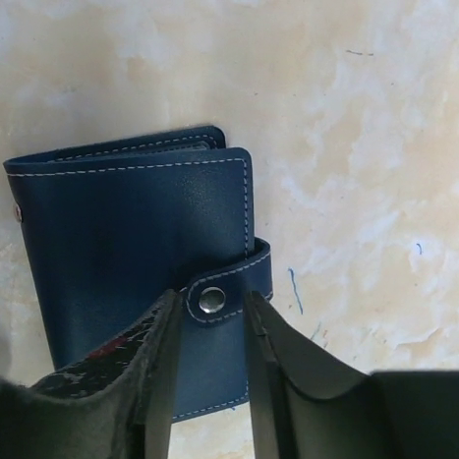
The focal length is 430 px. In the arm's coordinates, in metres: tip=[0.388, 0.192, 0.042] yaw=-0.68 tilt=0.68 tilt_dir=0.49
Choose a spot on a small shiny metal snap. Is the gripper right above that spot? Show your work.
Small shiny metal snap: at (210, 300)
Going straight down, the gripper lands at: (210, 294)
Offset right in the image ≈ 0.000 m
Offset up in the image ≈ -0.002 m
Image right, in the arm's axes = (cos(yaw), sin(yaw)) = (cos(-0.68), sin(-0.68)) = (0.778, -0.629)
Image up, in the arm's axes = (-sin(yaw), cos(yaw)) = (0.629, 0.778)
Move = offset right × image right + offset up × image up = 0.000 × (0.778, -0.629) + (-0.002) × (0.629, 0.778) = (-0.001, -0.002) m
Goal = tip + move = (0.388, 0.192) + (-0.001, -0.002) = (0.387, 0.190) m
Length of the move = √((-0.001)² + (-0.002)²) = 0.002 m
Lined up (within 0.02 m)? 0.002 < 0.02, so yes
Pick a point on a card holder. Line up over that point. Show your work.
Card holder: at (136, 205)
Going straight down, the gripper lands at: (210, 294)
Offset right in the image ≈ -0.025 m
Offset up in the image ≈ 0.033 m
Image right, in the arm's axes = (cos(yaw), sin(yaw)) = (cos(-0.68), sin(-0.68)) = (0.778, -0.629)
Image up, in the arm's axes = (-sin(yaw), cos(yaw)) = (0.629, 0.778)
Move = offset right × image right + offset up × image up = -0.025 × (0.778, -0.629) + 0.033 × (0.629, 0.778) = (0.001, 0.041) m
Goal = tip + move = (0.388, 0.192) + (0.001, 0.041) = (0.389, 0.233) m
Length of the move = √(0.001² + 0.041²) = 0.041 m
Lined up already (within 0.02 m)? 0.041 ≥ 0.02, so no
